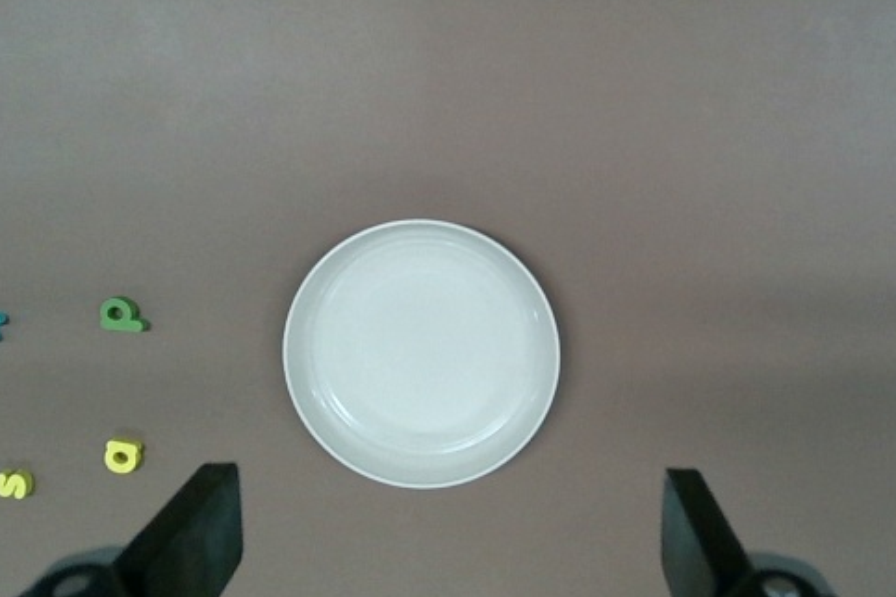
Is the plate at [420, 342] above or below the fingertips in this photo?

Above.

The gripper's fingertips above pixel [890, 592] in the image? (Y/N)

Y.

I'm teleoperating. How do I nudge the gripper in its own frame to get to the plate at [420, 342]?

4.9 cm to the left / 7.0 cm down / 36.3 cm forward.

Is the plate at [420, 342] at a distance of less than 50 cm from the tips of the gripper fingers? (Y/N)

Y.

